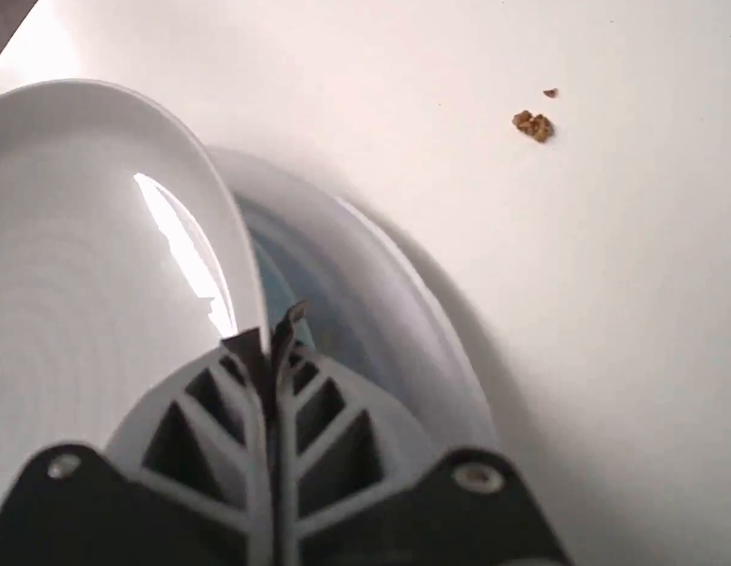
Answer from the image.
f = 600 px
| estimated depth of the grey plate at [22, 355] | 16.0 centimeters. |
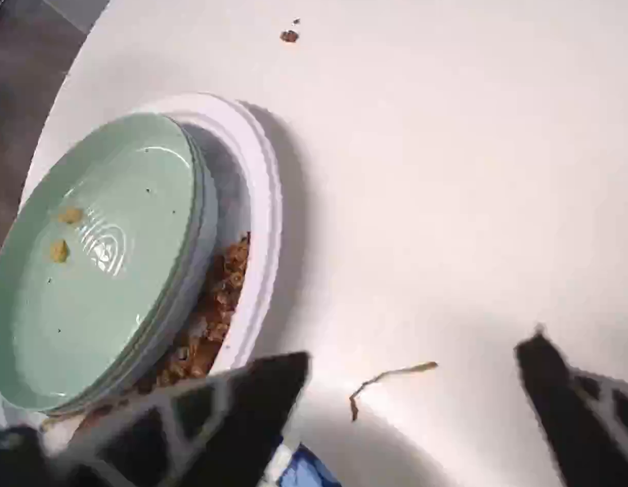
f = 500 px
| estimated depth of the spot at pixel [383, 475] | 18.4 centimeters. |
